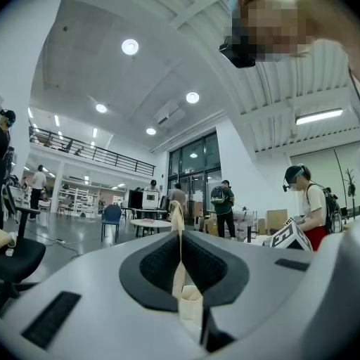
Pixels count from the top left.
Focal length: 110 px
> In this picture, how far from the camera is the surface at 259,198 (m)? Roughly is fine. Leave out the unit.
2.8
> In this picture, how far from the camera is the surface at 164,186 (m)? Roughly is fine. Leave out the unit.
6.1
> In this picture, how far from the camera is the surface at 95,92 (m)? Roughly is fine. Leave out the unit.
3.2
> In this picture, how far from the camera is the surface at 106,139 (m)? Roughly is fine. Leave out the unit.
5.8
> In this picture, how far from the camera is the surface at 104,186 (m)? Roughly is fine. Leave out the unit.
5.3
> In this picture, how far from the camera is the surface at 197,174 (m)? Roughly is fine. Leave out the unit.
5.0
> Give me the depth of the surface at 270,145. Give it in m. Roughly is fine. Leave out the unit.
2.6
